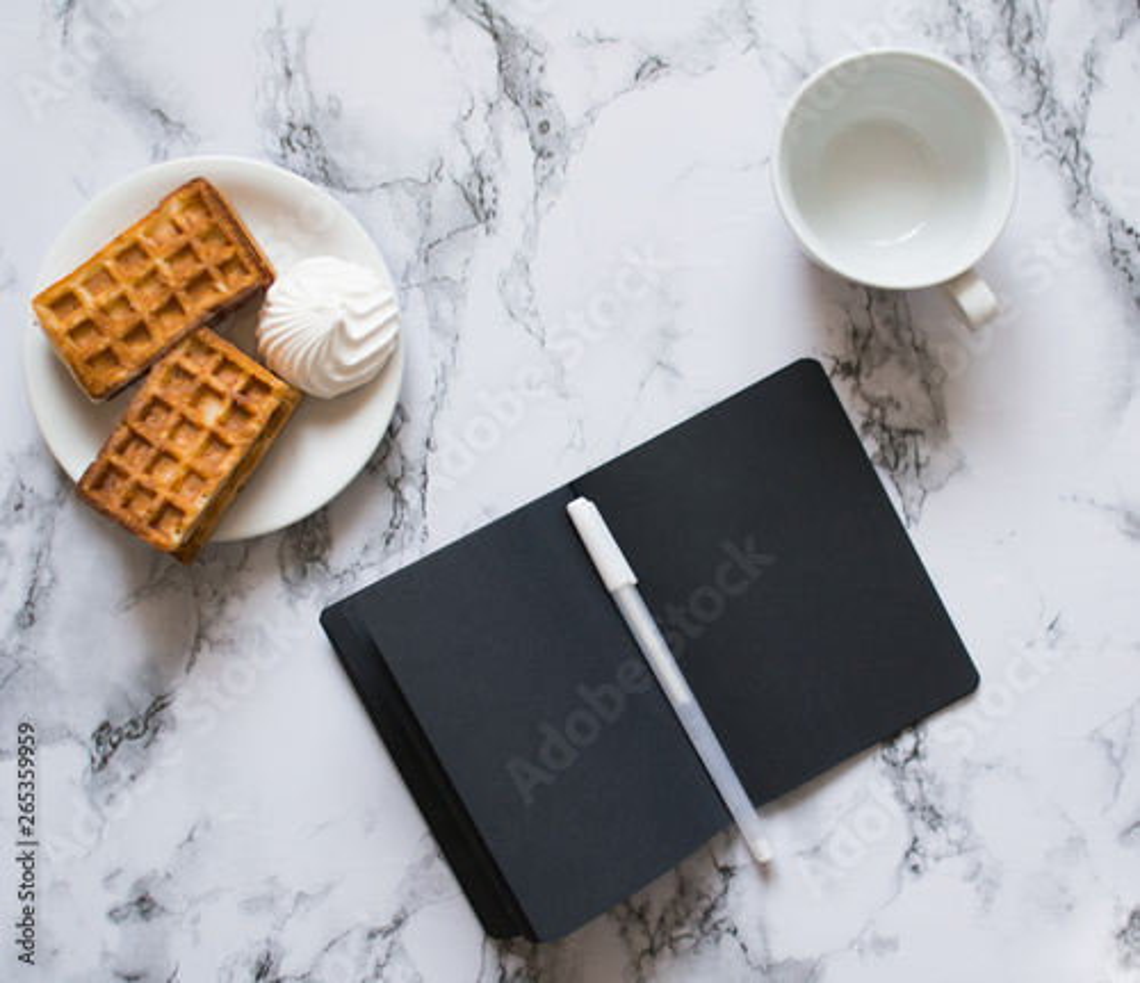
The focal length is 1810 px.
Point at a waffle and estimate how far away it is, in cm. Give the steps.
Pixel: (151, 288)
Edges: (60, 356), (240, 222)
Apparent size = √((240 - 60)² + (356 - 222)²) = 224 px
True size ≈ 8.1 cm
Distance = focal length · true size / apparent size = 1810 · 8.1 / 224 = 65.5 cm
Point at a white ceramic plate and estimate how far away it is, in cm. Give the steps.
Pixel: (283, 240)
Edges: (115, 185), (338, 491)
Apparent size = √((338 - 115)² + (491 - 185)²) = 379 px
True size ≈ 13.9 cm
Distance = focal length · true size / apparent size = 1810 · 13.9 / 379 = 66.4 cm
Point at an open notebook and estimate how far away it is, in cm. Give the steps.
Pixel: (582, 689)
Edges: (413, 790), (897, 516)
Apparent size = √((897 - 413)² + (790 - 516)²) = 556 px
True size ≈ 20.6 cm
Distance = focal length · true size / apparent size = 1810 · 20.6 / 556 = 67.1 cm
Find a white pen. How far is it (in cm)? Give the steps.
Pixel: (666, 671)
Edges: (575, 502), (767, 858)
Apparent size = √((767 - 575)² + (858 - 502)²) = 404 px
True size ≈ 14.9 cm
Distance = focal length · true size / apparent size = 1810 · 14.9 / 404 = 66.8 cm
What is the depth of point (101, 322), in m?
0.65
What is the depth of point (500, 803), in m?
0.65
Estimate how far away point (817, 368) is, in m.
0.68
